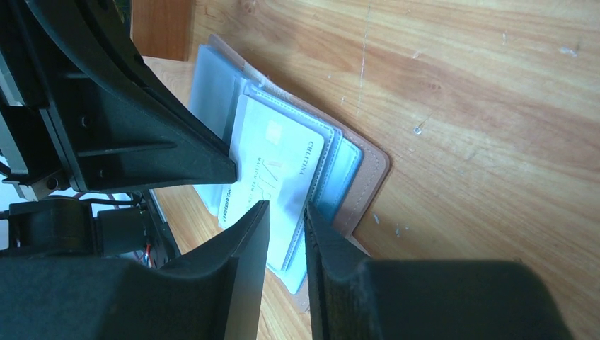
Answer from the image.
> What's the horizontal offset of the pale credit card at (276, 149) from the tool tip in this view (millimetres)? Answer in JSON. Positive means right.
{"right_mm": -5}
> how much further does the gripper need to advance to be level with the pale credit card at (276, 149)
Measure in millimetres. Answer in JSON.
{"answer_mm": 26}
